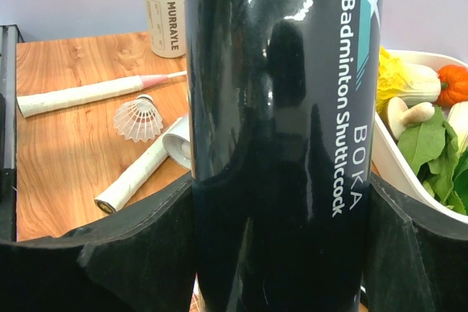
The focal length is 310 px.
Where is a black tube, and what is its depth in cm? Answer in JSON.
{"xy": [282, 23], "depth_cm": 7.8}
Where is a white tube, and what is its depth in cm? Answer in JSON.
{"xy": [39, 103], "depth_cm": 43.1}
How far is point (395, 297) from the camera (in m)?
0.092
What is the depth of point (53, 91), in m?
0.448
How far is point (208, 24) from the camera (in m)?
0.084
